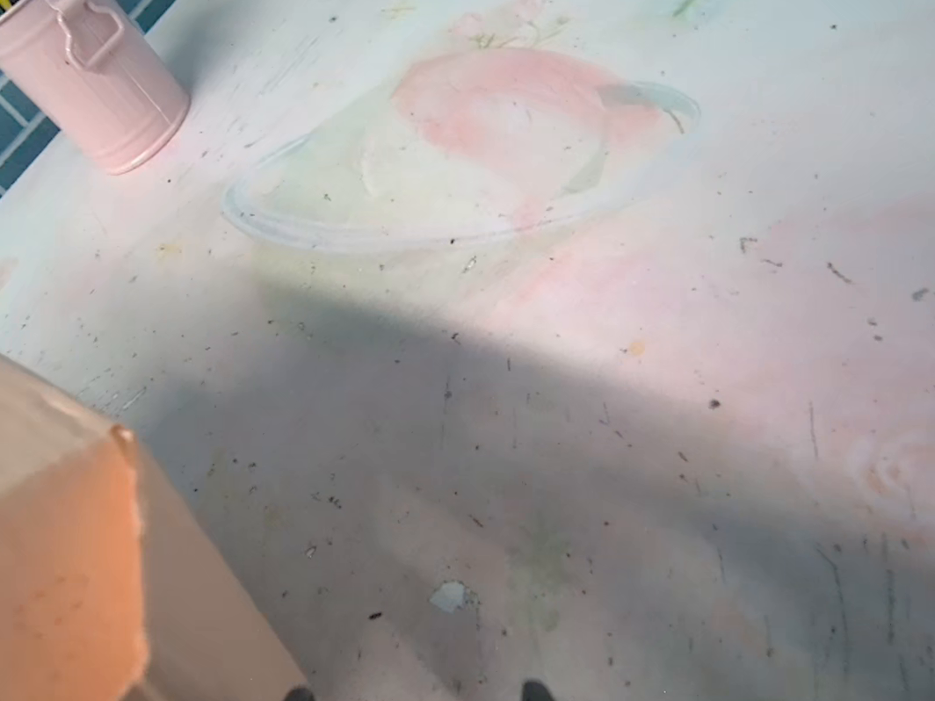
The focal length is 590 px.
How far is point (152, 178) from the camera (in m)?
0.453
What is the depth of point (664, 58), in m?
0.289
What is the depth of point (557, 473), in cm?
21.0
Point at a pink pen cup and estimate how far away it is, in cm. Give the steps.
Position in the image: (67, 46)
Edges: (42, 110), (132, 21)
Apparent span = √((132 - 42)² + (110 - 21)²) = 127 px
Physical span ≈ 8.9 cm
Depth = focal length × physical span / apparent span = 590 × 8.9 / 127 = 41.3 cm
